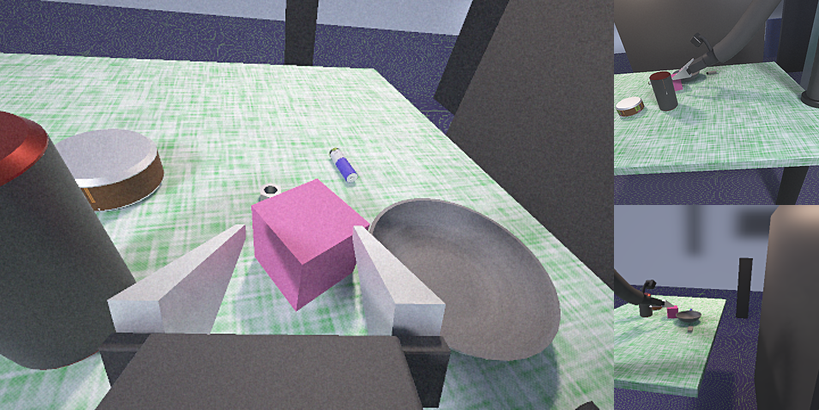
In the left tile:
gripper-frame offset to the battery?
right 3.9 cm, up 0.6 cm, forward 15.8 cm
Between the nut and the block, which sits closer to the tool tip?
the block
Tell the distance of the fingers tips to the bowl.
16.1 cm
